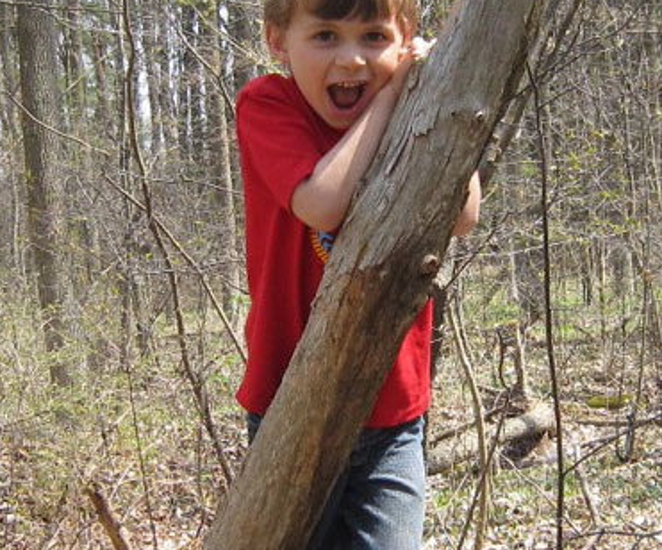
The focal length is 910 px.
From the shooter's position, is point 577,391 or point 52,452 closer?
point 52,452

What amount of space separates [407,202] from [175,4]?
4.75m

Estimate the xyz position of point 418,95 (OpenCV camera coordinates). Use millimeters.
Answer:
(162, -329, 1702)

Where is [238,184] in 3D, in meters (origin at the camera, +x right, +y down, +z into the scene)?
(-1.38, -1.34, 13.77)

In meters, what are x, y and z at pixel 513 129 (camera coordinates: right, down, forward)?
(0.64, -0.51, 3.21)

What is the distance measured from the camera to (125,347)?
6.43 metres

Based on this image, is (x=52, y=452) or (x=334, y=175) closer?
(x=334, y=175)

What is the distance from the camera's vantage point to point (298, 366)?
5.74 feet

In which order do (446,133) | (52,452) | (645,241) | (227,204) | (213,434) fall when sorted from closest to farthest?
(446,133) → (213,434) → (52,452) → (645,241) → (227,204)

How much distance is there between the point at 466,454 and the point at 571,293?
6.51m

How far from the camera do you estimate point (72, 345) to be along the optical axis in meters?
7.21

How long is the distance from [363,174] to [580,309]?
771 centimetres

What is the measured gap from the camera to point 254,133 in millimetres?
1890

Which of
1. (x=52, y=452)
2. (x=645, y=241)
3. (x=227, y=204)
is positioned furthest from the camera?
(x=227, y=204)

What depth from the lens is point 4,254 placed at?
17.1 m

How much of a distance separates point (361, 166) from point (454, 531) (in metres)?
4.17

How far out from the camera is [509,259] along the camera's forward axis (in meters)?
7.37

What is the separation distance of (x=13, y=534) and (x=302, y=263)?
423cm

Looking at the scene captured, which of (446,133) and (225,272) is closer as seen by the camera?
(446,133)

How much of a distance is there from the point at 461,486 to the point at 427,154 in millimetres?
4447

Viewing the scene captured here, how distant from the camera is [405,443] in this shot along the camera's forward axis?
1960mm

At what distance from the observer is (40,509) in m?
5.79

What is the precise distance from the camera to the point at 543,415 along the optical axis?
26.8 ft
